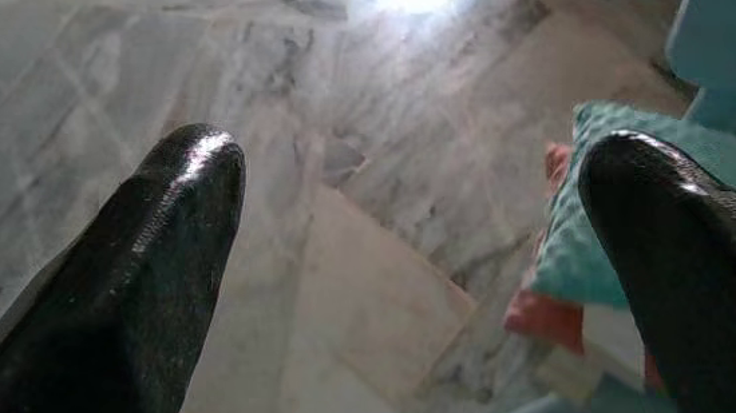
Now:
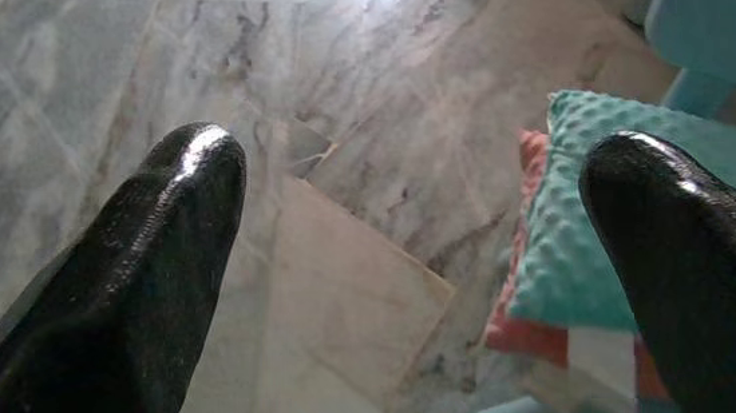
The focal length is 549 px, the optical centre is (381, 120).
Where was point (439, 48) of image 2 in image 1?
[472, 80]
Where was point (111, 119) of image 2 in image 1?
[163, 122]
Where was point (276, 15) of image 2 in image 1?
[320, 40]
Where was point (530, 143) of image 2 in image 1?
[555, 154]
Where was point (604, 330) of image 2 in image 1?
[617, 307]
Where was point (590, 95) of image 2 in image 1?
[614, 106]
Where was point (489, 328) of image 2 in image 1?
[509, 312]
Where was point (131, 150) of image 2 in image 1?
hidden
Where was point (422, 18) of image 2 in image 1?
[457, 51]
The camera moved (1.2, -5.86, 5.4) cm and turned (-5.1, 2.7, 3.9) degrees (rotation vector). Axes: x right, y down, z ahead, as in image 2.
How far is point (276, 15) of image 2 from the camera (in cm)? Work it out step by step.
Match in image 1: (320, 40)
Lens distortion: small
Corrected for the turn = (320, 40) rotated by (5.1, -2.7, -3.9) degrees = (285, -6)
Parallax in y = -6 - 15 = -21 px
Pixels from centre = -6 - 120 = -126 px
Depth = (focal length * move down - pixels from centre * move ahead) / parallax = (549 * (-5.86) - (-126) * 5.4) / (-21) = (-3217.14 - (-680.4)) / (-21) = -2536.74 / (-21) = 120.8 cm
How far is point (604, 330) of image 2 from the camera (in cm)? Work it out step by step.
Match in image 1: (617, 307)
Lens distortion: small
Corrected for the turn = (617, 307) rotated by (5.1, -2.7, -3.9) degrees = (592, 236)
Parallax in y = 236 - 330 = -94 px
Pixels from centre = 236 - 120 = 116 px
Depth = (focal length * move down - pixels from centre * move ahead) / parallax = (549 * (-5.86) - 116 * 5.4) / (-94) = (-3217.14 - 626.4) / (-94) = -3843.54 / (-94) = 40.9 cm
